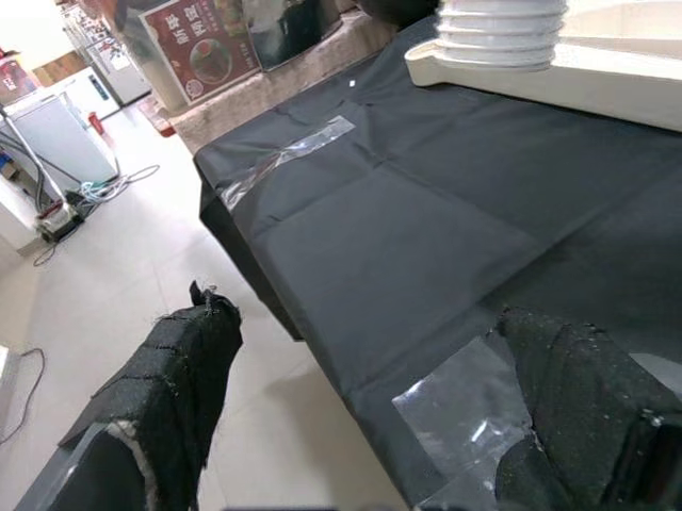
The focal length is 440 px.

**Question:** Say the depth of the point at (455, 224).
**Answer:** 29.3 centimetres.

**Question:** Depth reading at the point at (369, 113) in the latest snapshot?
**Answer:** 50.1 centimetres from the camera.

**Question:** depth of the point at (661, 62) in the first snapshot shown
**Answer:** 29.1 centimetres from the camera.

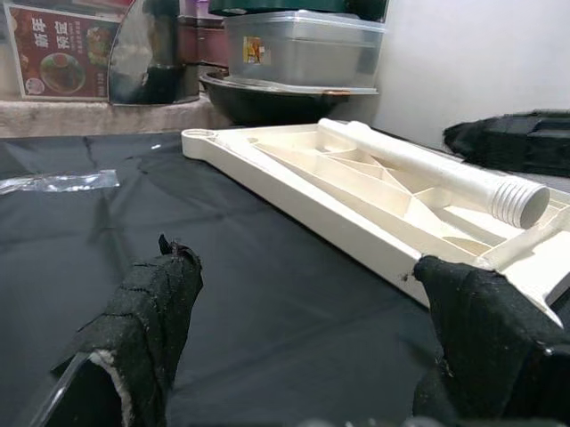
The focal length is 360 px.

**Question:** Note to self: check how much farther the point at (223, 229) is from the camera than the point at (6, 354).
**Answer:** I'd say 15.7 centimetres.

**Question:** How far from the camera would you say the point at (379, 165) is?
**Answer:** I'd estimate 48.8 centimetres.

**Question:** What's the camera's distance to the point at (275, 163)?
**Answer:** 46.2 centimetres.

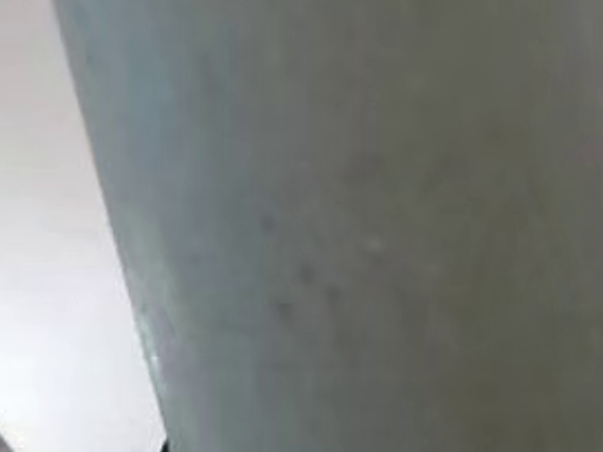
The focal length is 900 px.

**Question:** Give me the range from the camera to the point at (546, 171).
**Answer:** Maybe 5.4 centimetres.

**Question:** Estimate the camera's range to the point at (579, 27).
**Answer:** 5.6 centimetres, roughly.

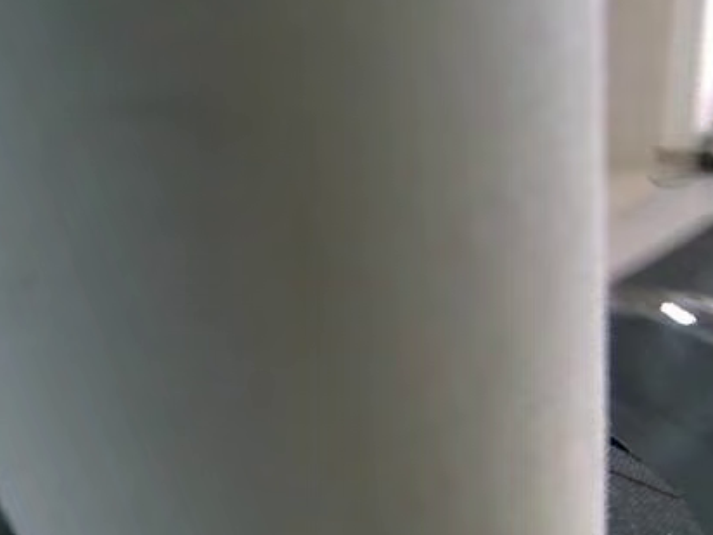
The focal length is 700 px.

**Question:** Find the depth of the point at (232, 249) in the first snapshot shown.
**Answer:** Maybe 74.4 centimetres.

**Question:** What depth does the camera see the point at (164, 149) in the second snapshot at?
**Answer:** The camera is 57.5 centimetres from the point at (164, 149) in the second snapshot.

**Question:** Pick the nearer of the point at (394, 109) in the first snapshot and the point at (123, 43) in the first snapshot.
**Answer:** The point at (394, 109) in the first snapshot is the nearer one.

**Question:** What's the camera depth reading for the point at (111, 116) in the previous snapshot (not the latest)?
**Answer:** Somewhere near 6.0 centimetres.

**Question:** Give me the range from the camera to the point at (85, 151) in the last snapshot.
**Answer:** Maybe 4.1 centimetres.

